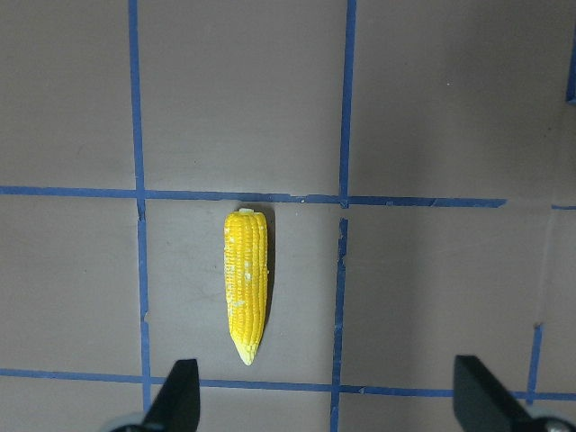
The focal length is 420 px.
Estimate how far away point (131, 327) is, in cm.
51.6
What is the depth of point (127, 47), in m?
0.459
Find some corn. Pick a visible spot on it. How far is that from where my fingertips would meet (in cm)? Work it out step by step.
Where the fingertips would meet: at (322, 367), depth ≈ 16.0 cm
Corn: at (245, 225), depth ≈ 44.2 cm
Forward = object depth − fingertip depth = 44.2 − 16.0 = 28.2 cm
Right of the fingertips ≈ -6.0 cm
Down from the fingertips ≈ -4.9 cm
Total distance = √(forward² + right² + down²) = √(28.2² + (-6.0)² + (-4.9)²) = 29.2 cm
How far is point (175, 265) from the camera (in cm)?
50.0
